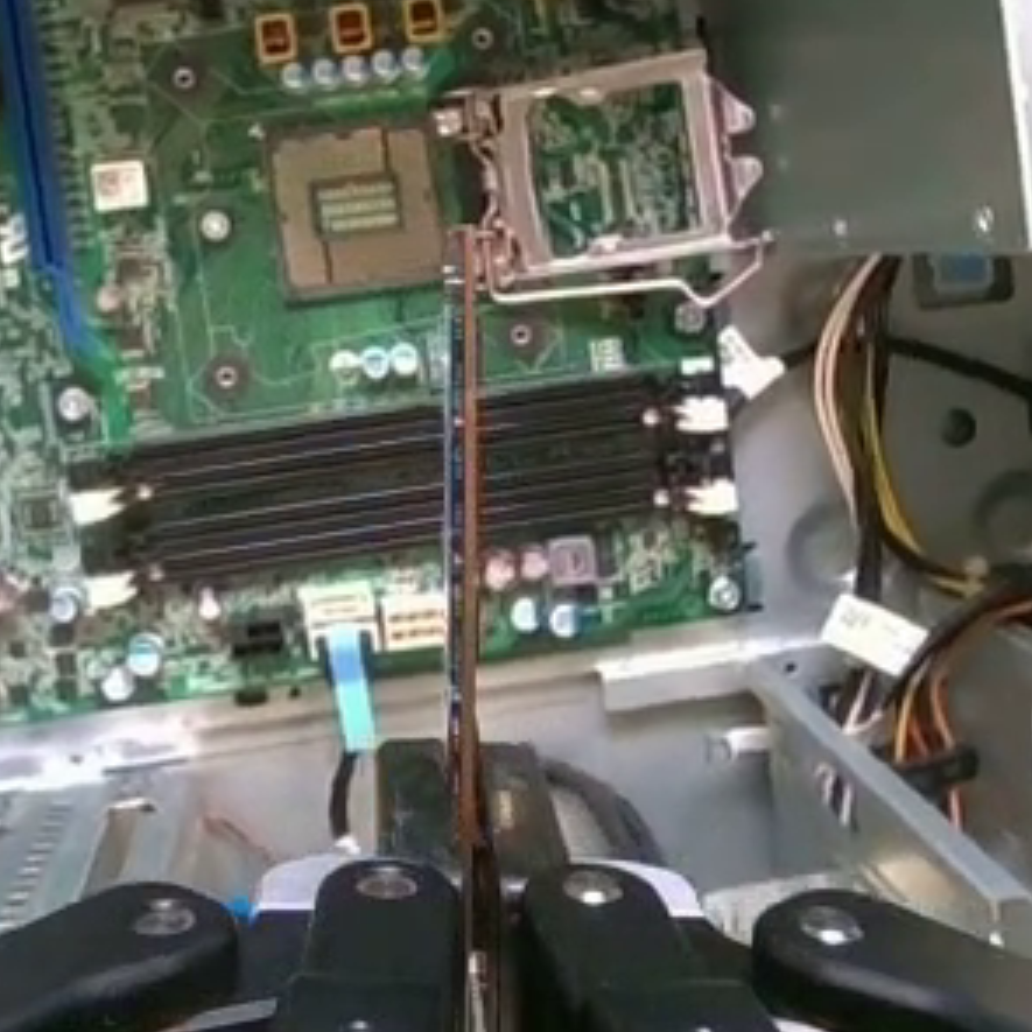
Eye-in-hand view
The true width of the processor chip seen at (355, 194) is 4.0 cm.
